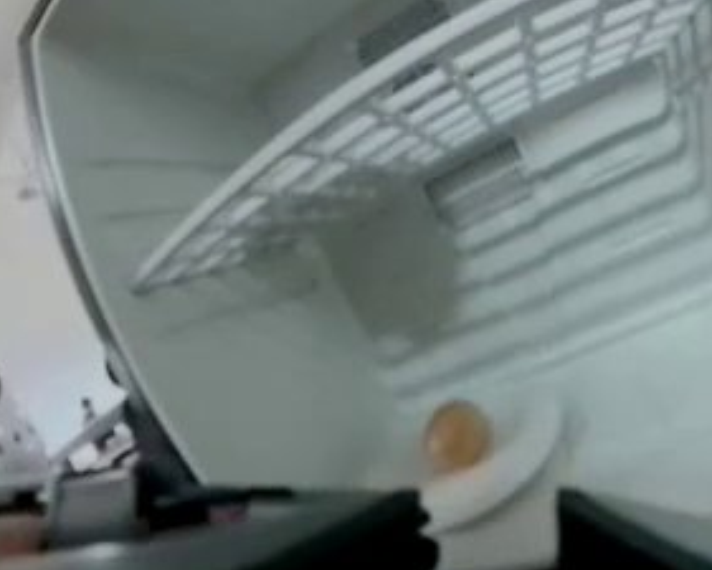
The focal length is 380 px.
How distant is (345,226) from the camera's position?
1.211 feet

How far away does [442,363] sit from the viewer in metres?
0.35

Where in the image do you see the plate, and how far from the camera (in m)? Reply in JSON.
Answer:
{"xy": [520, 464], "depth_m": 0.193}

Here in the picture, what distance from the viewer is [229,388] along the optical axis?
9.93 inches

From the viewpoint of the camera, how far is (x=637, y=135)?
9.23 inches

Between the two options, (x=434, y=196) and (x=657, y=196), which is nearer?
(x=657, y=196)

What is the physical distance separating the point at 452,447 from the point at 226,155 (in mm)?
291

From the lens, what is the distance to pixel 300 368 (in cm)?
30.6

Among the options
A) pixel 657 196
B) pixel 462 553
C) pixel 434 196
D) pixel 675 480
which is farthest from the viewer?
pixel 434 196

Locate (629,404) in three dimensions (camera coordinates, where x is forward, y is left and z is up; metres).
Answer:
(0.181, -0.160, -0.072)

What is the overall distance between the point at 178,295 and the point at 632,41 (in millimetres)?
320

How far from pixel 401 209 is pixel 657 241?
22.3 centimetres

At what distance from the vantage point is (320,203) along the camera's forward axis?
269 mm

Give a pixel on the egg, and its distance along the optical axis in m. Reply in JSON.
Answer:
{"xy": [457, 431], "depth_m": 0.226}

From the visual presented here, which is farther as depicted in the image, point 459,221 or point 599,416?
point 459,221

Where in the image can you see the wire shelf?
(500, 105)

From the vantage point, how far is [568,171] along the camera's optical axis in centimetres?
26.7

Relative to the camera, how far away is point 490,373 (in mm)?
334

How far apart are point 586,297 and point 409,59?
0.817 ft

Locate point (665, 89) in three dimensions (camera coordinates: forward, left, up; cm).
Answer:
(21.1, -22.2, 15.9)
